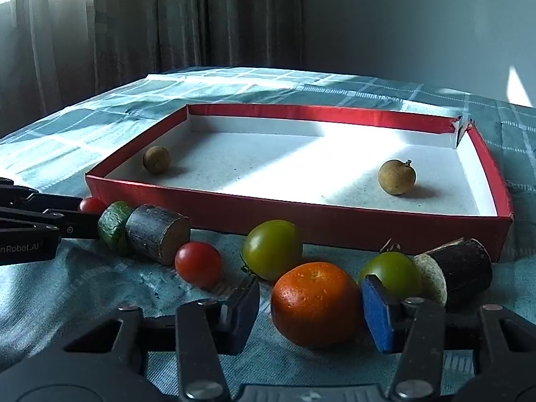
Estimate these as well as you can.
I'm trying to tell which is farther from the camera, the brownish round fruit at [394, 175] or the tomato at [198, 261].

the brownish round fruit

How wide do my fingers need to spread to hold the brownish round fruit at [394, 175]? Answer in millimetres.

30 millimetres

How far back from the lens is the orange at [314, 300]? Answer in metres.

0.153 metres

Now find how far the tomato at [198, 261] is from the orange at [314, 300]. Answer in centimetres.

7.6 centimetres

